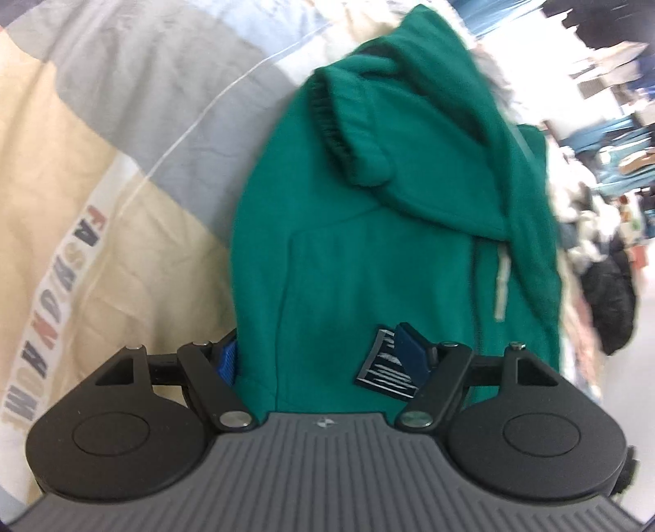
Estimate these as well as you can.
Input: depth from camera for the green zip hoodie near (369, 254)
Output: 21.9 cm
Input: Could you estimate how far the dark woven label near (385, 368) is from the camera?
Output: 19.8 cm
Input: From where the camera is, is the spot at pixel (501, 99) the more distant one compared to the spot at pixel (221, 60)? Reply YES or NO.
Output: YES
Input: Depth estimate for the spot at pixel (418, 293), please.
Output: 23.5 cm
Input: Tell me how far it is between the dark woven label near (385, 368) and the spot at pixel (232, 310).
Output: 10.8 cm
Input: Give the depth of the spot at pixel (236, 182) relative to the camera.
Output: 19.2 cm
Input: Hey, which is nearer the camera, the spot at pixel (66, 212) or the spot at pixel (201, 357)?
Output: the spot at pixel (201, 357)
